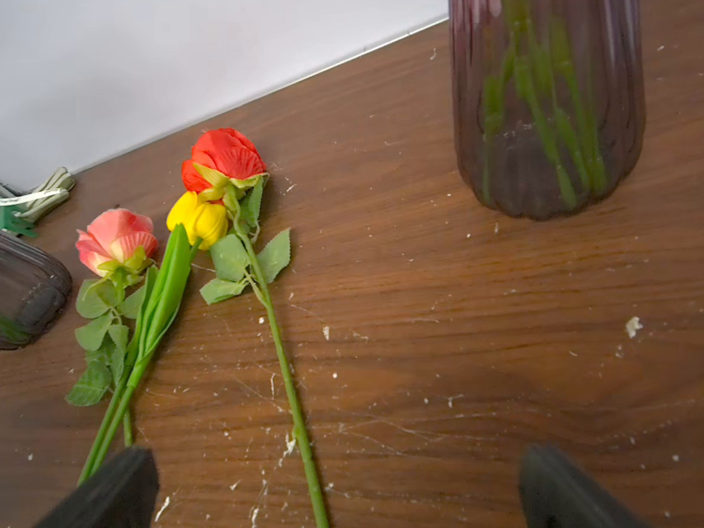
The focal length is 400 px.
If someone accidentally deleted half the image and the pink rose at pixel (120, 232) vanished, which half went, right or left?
left
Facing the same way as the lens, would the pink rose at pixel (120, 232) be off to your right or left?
left
